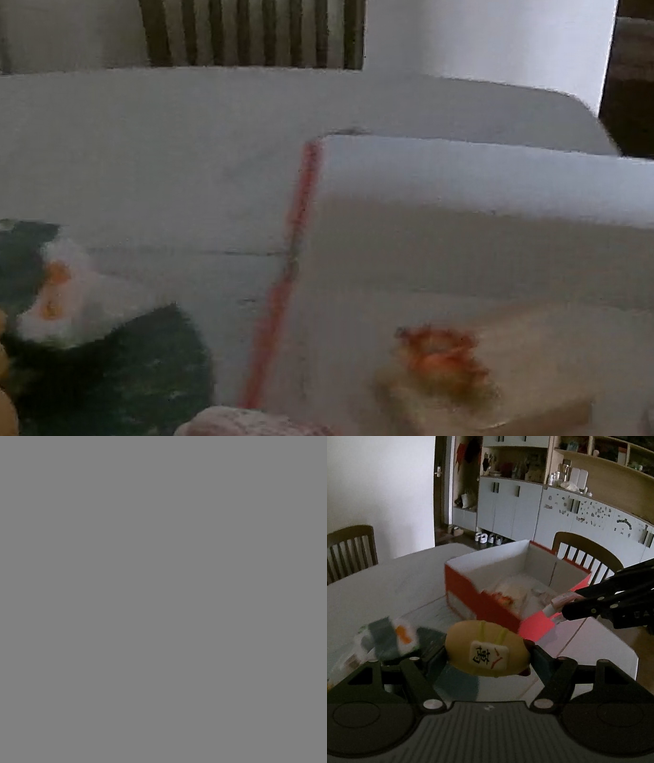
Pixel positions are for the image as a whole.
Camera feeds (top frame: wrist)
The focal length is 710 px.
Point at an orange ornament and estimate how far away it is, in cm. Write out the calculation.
Pixel: (474, 376)
Opposite edges: (405, 373), (481, 362)
Size in pixels = sqrt((481 - 405)^2 + (373 - 362)^2) = 77 px
Actual size ≈ 4.0 cm
Distance from the camera = focal length * actual size / size in pixels = 710 * 4.0 / 77 = 36.9 cm
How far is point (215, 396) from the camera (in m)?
0.401
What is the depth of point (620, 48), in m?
2.479
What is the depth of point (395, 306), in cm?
44.1
